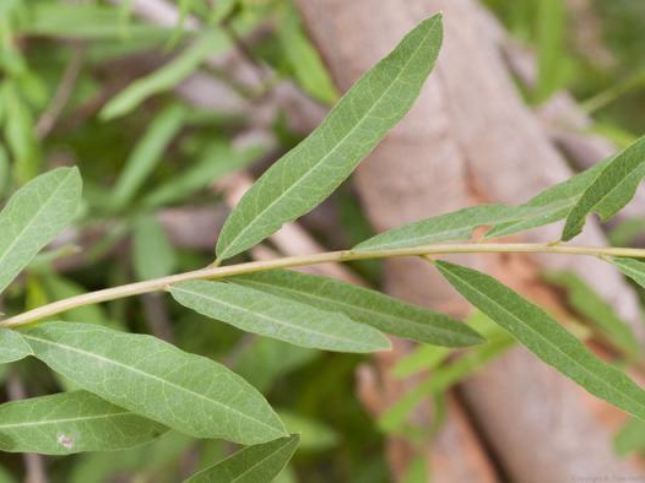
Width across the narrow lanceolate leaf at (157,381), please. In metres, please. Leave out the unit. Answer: 0.015
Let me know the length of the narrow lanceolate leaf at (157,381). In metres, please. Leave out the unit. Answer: 0.057
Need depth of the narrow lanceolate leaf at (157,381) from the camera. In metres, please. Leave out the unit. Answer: 0.313
